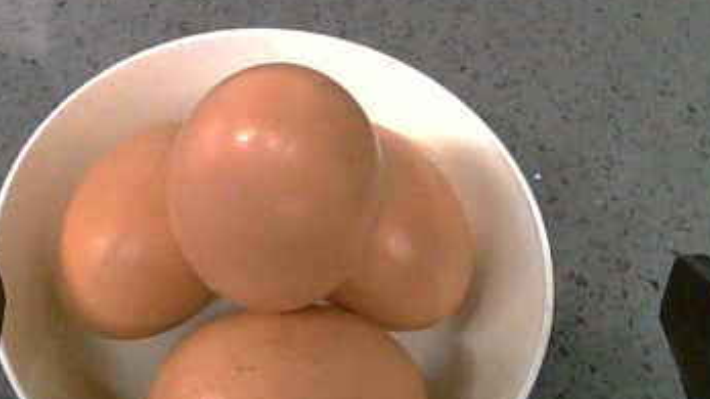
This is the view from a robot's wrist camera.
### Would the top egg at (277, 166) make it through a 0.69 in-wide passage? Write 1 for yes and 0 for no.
0

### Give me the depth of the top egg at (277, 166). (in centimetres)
14 cm

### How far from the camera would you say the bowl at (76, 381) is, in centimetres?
17 cm

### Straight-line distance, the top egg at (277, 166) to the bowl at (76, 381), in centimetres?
7 cm

